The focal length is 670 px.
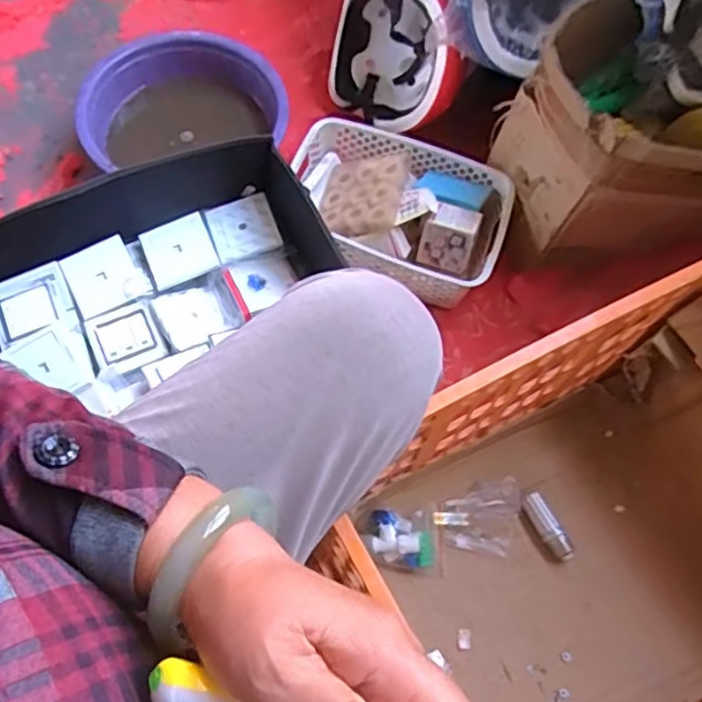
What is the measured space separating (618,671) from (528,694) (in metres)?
0.108

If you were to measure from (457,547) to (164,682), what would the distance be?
62.6cm

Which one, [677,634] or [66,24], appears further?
[66,24]

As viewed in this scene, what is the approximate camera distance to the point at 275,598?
0.732ft

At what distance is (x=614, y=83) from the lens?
946mm

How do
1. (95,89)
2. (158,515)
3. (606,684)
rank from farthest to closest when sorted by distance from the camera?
(95,89) → (606,684) → (158,515)

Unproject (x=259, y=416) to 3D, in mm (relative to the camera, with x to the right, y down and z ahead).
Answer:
(-57, 41, 407)

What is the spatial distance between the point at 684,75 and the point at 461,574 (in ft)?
2.155

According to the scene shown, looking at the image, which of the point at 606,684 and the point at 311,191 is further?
the point at 311,191

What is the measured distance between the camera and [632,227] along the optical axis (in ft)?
3.021

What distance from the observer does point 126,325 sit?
2.697ft

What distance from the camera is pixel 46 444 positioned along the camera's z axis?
26.4 centimetres

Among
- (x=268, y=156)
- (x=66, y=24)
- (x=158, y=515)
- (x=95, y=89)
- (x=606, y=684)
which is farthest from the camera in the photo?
(x=66, y=24)

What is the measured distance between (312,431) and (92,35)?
1.058 m

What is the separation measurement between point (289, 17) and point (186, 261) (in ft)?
1.888

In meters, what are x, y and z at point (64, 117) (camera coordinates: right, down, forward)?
(-0.465, -0.378, 1.066)

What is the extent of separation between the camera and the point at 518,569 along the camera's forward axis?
2.671 ft

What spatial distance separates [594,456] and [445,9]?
0.601 metres

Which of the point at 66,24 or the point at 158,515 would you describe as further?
the point at 66,24

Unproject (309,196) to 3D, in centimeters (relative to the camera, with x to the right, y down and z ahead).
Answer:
(-6.3, -21.7, 96.4)

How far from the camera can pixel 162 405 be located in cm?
41.8

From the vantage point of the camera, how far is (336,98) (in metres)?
1.100

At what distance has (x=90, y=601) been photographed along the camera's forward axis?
0.798 feet
